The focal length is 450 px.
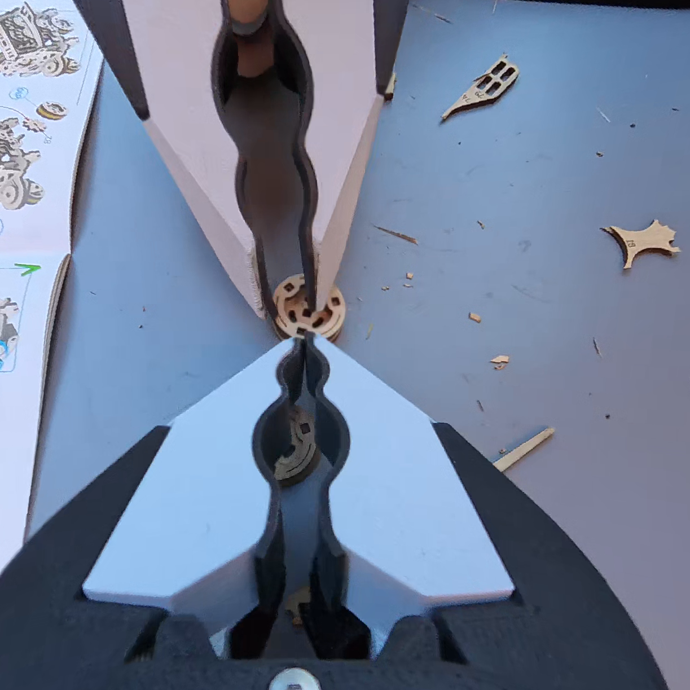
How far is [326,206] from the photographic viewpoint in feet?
0.456

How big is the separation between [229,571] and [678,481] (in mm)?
158

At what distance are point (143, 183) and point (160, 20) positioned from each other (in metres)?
0.078

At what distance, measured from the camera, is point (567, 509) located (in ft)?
0.493

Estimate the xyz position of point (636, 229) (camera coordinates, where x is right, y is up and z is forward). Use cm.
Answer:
(11.5, 4.5, 19.8)

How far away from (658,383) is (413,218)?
0.354ft

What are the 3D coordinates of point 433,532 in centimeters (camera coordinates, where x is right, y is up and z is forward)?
(1.4, -3.0, 7.2)

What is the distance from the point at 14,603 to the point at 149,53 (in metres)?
0.130

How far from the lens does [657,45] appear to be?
24.1 cm

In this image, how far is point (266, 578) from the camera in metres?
0.070

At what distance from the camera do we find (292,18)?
0.419ft

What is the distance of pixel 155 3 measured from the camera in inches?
4.74

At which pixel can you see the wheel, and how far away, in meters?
(326, 314), 0.163 meters

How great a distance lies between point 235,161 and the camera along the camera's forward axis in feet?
0.431

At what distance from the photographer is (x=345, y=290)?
17.6 centimetres
